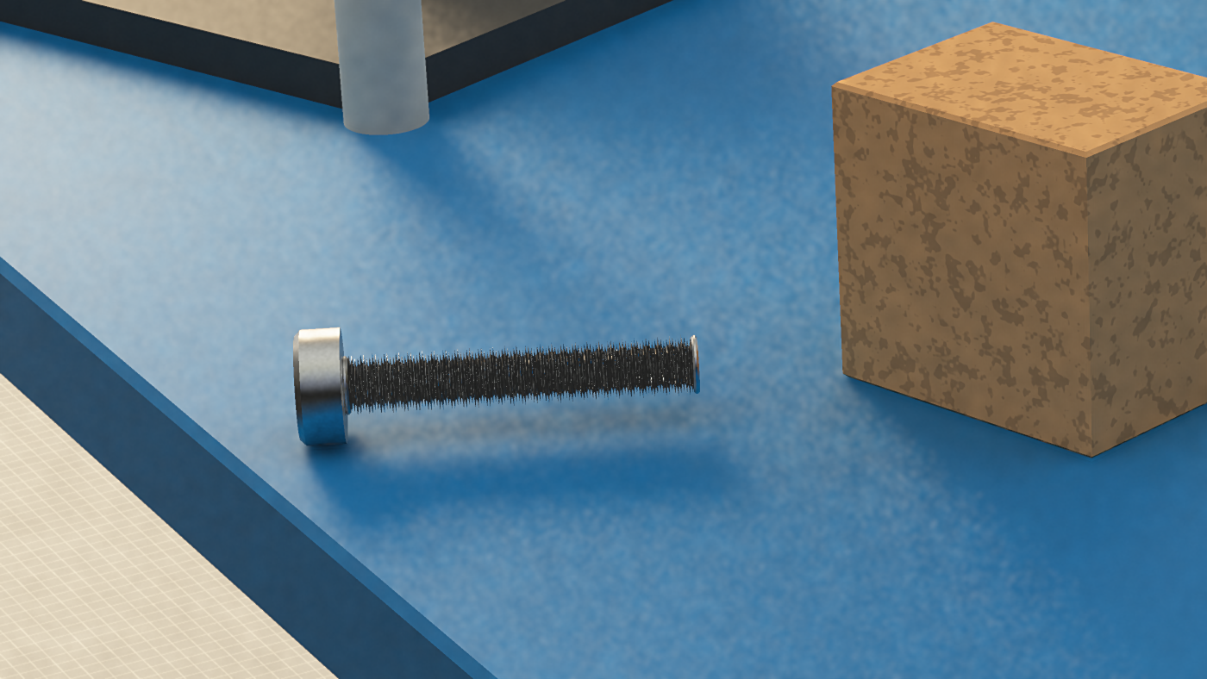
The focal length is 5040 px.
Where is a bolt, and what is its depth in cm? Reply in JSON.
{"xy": [468, 377], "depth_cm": 98.3}
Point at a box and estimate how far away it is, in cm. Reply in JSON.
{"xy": [1026, 235], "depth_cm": 95.6}
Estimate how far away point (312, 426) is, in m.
0.978
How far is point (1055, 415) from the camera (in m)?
0.965
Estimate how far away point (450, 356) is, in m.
1.027
